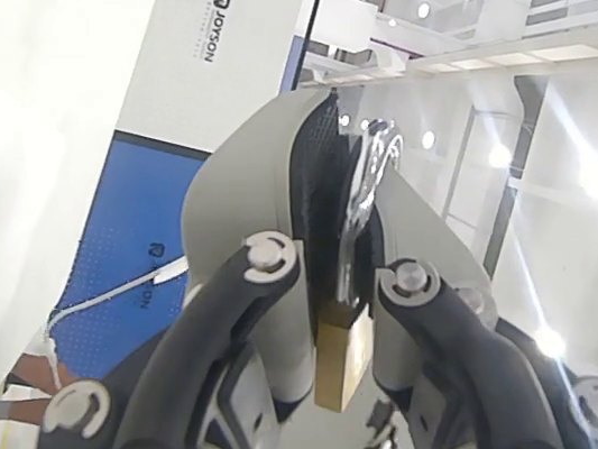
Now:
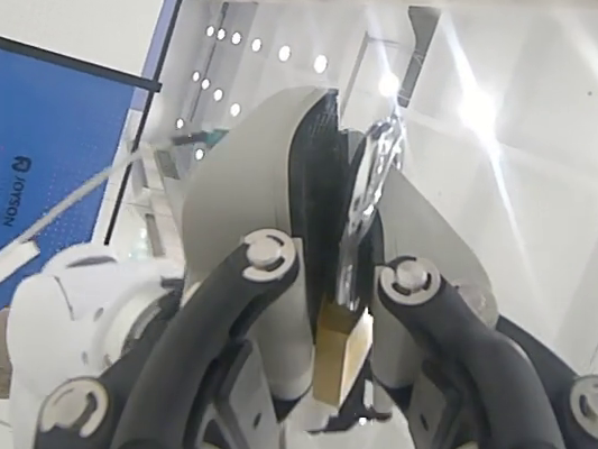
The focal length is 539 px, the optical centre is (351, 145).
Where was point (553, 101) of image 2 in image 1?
out of view
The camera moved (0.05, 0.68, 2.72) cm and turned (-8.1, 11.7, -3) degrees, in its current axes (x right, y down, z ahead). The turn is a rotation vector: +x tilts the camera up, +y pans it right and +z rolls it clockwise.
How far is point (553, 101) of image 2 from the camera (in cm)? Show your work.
Same point in image 1: out of view, so can't triangulate
Depth by eye ≈ 651.3 cm
